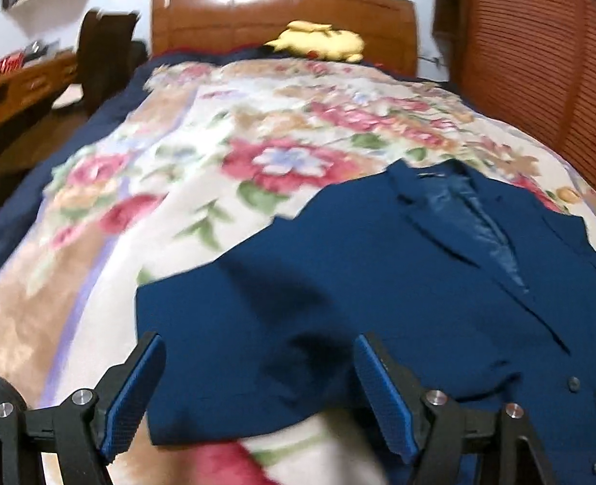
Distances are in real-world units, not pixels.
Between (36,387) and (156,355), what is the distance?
0.519ft

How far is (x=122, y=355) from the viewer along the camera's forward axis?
17.0cm

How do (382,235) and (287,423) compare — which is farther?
(382,235)

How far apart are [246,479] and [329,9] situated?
172.8cm

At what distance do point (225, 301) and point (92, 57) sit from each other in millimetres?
929

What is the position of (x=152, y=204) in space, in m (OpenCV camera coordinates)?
(-0.164, -0.046, 0.310)

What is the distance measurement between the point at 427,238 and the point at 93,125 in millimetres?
737

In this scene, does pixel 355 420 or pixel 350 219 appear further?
pixel 350 219

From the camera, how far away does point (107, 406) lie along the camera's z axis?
0.055m

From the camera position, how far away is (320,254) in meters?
0.238

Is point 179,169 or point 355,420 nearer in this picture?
point 355,420

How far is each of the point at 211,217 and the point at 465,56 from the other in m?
1.573

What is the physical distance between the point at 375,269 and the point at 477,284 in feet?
0.317

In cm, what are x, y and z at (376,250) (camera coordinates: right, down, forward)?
(6.8, 0.6, 25.4)

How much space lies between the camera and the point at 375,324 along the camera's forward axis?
0.189 m

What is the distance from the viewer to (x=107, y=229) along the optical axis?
270 millimetres

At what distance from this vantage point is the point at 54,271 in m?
0.218

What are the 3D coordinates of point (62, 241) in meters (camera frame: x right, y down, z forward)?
(-0.253, -0.005, 0.250)

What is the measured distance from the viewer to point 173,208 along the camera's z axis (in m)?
0.301

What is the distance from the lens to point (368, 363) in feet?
0.309

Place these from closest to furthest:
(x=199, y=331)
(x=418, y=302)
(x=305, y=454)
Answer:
(x=305, y=454)
(x=199, y=331)
(x=418, y=302)

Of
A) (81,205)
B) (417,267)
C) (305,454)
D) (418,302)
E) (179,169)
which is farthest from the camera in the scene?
(179,169)

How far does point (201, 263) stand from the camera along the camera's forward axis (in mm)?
245
